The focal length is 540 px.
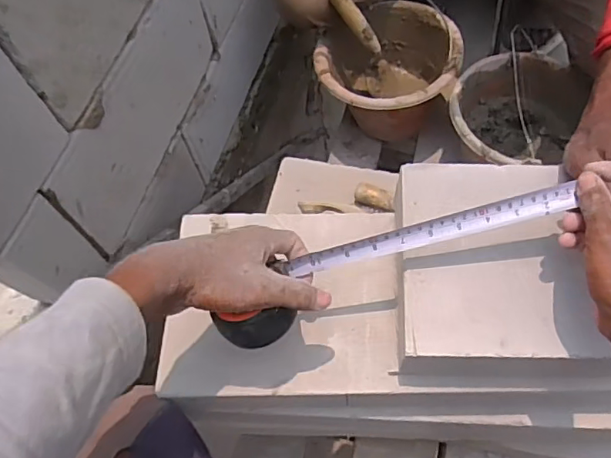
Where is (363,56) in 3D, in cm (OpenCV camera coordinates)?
(11.2, -33.0, 101.1)

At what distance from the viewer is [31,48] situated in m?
0.547

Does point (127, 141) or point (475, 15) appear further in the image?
point (475, 15)

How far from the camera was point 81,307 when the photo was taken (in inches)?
13.31

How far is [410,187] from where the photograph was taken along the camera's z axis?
0.529m

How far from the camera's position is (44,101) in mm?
581

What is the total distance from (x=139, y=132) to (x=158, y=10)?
0.164 metres

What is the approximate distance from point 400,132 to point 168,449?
0.689 meters

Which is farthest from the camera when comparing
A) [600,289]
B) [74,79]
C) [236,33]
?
[236,33]

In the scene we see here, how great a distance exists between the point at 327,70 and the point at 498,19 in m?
0.532

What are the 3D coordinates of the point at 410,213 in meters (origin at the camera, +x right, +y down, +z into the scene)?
(0.104, -0.015, 0.517)

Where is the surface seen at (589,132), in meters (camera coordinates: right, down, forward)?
(0.276, -0.094, 0.493)

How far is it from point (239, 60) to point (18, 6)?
0.555m

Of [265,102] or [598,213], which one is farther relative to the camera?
[265,102]

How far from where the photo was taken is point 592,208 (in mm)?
400

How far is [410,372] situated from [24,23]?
19.46 inches

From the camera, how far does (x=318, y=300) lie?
43.8cm

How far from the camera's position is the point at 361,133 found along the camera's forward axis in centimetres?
101.8

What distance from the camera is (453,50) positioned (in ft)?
2.913

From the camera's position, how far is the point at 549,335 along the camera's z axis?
1.472ft

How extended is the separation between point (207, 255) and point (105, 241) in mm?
395

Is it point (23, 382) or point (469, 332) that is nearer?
point (23, 382)

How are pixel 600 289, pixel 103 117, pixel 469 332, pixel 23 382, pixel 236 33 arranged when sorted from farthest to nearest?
1. pixel 236 33
2. pixel 103 117
3. pixel 469 332
4. pixel 600 289
5. pixel 23 382
